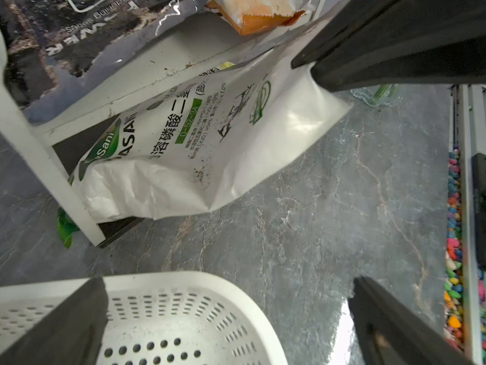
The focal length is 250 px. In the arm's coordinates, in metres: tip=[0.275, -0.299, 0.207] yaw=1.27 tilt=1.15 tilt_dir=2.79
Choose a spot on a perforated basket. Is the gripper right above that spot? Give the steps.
Perforated basket: at (186, 325)
Spot straight below the gripper: (206, 336)
Gap right in the image ≈ -0.019 m
Gap up in the image ≈ 0.009 m
Image right, in the arm's axes = (cos(yaw), sin(yaw)) = (cos(1.27), sin(1.27)) = (0.296, 0.955)
Image up, in the arm's axes = (-sin(yaw), cos(yaw)) = (-0.955, 0.296)
Move = gap right · image right + gap up · image up = -0.019 · (0.296, 0.955) + 0.009 · (-0.955, 0.296) = (-0.014, -0.015) m
Target = tip + move = (0.275, -0.299) + (-0.014, -0.015) = (0.261, -0.314) m
Distance to move = √((-0.014)² + (-0.015)²) = 0.021 m
Lined up (within 0.02 m)? 0.021 ≥ 0.02, so no
